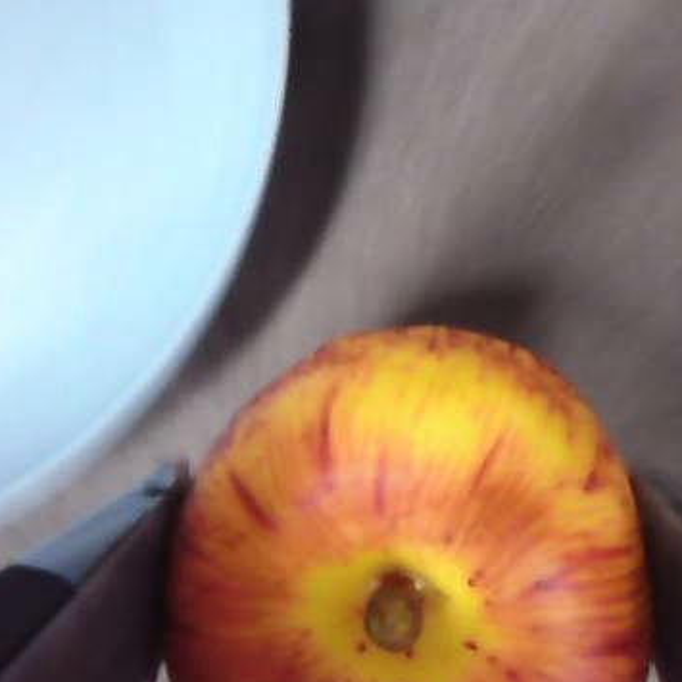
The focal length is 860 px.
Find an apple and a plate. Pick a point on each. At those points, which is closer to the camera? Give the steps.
Apple: at (408, 531), depth ≈ 9.6 cm
Plate: at (37, 50), depth ≈ 17.6 cm
Compare the depths: 9.6 < 17.6
Closer to the camera: apple
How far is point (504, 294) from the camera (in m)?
0.180
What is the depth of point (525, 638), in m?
0.095
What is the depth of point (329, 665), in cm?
9.6
